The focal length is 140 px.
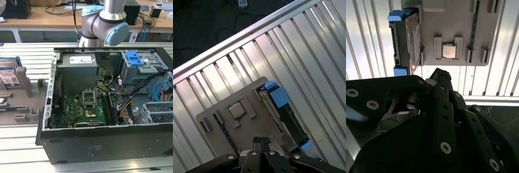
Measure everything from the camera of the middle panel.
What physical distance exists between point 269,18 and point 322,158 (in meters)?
0.399

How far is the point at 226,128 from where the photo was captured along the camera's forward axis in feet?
1.162

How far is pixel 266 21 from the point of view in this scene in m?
0.385

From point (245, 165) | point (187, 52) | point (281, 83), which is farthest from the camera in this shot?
point (187, 52)

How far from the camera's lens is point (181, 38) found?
3.847 ft

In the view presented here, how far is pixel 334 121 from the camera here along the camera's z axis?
0.390 meters

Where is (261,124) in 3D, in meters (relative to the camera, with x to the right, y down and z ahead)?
(0.005, 0.097, 0.362)

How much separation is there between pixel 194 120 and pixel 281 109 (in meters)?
0.249

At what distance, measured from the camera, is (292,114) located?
0.223 metres

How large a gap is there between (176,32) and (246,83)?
113.3 cm

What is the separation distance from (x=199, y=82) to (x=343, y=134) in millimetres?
407

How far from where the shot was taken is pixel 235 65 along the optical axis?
375mm

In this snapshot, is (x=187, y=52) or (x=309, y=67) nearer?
(x=309, y=67)

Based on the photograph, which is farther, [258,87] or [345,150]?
[345,150]

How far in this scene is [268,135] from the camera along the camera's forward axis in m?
0.363

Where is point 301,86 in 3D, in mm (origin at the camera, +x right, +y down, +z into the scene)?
(111, 1, 387)

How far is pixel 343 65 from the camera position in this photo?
0.400 m

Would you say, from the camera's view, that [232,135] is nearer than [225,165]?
No

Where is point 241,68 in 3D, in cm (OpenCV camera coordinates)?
(-4.6, -4.7, 37.5)

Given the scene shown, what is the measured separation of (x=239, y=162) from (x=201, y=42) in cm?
125.3

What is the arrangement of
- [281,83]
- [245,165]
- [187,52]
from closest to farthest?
[245,165] → [281,83] → [187,52]

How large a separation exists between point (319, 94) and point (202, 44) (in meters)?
1.089

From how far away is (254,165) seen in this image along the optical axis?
0.311 ft
